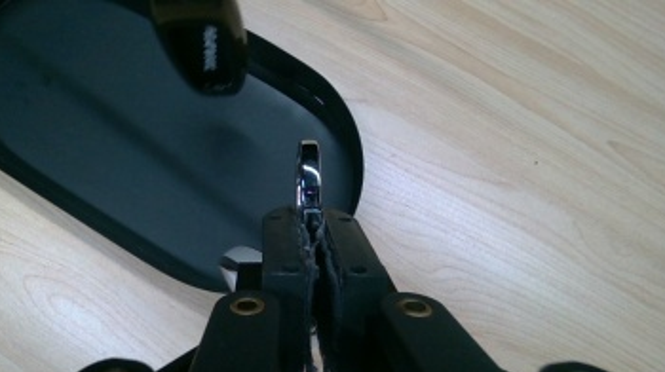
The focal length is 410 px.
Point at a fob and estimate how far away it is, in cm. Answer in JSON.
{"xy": [198, 42], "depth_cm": 18.9}
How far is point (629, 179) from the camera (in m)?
0.271
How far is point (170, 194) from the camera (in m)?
0.274
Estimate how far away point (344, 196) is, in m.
0.271
